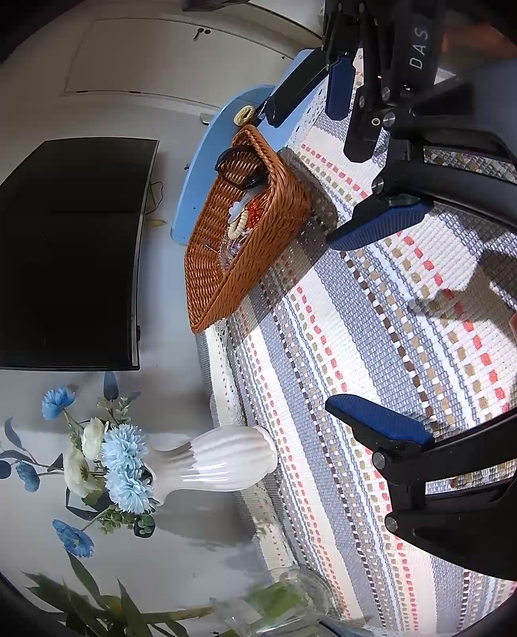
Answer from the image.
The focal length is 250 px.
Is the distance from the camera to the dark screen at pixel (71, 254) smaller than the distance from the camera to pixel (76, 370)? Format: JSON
{"estimate": false}

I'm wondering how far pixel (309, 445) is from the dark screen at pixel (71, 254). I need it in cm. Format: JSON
{"estimate_cm": 51.4}

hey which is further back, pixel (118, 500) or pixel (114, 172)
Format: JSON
{"estimate": "pixel (114, 172)"}

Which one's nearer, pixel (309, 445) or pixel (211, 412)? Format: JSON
{"estimate": "pixel (309, 445)"}

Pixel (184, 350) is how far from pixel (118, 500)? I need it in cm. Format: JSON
{"estimate_cm": 34.1}

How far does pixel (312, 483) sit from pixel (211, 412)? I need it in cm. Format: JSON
{"estimate_cm": 26.2}

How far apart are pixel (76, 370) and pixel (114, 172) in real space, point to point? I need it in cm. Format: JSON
{"estimate_cm": 59.3}

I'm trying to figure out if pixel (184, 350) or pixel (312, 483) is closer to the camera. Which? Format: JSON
{"estimate": "pixel (312, 483)"}

